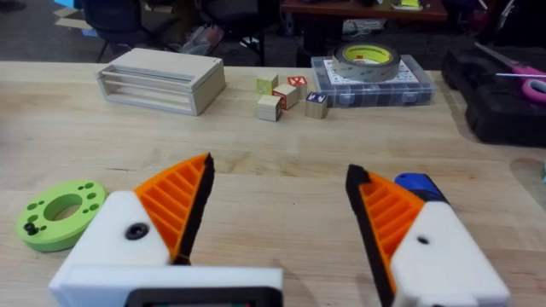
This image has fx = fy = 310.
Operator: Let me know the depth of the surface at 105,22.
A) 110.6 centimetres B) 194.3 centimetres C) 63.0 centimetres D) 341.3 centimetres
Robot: B)
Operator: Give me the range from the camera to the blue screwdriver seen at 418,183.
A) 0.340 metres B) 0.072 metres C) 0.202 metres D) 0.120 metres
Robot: A)
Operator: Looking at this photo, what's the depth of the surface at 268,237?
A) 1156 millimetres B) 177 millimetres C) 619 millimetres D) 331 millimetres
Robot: D)
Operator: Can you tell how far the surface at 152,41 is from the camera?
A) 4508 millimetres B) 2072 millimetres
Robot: B)
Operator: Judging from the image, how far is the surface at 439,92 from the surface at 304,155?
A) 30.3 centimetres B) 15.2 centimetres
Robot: A)
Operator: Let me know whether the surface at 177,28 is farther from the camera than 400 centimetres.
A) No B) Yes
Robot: A)
